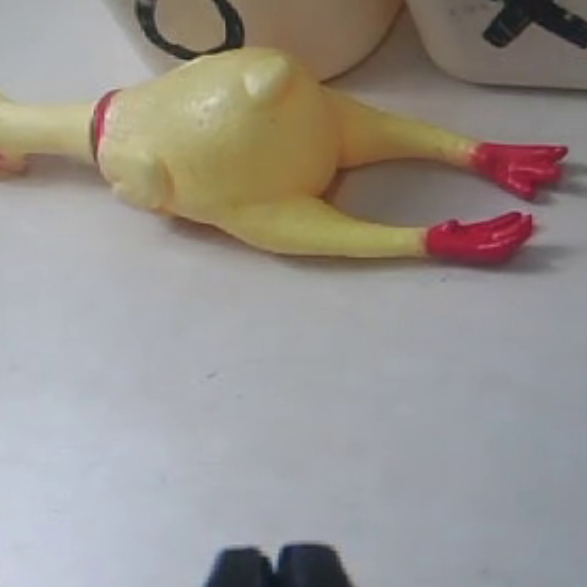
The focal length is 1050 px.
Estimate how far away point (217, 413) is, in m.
0.45
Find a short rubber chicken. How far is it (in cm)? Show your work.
Pixel: (232, 141)
Opposite edges: (212, 225), (259, 50)
Size in the image = √((259 − 212)² + (225 − 50)²) = 181 px
True size ≈ 8.1 cm
Depth = focal length × true size ÷ size in the image = 1050 × 8.1 ÷ 181 = 47.0 cm
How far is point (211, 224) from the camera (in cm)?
49.9
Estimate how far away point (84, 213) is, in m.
0.57
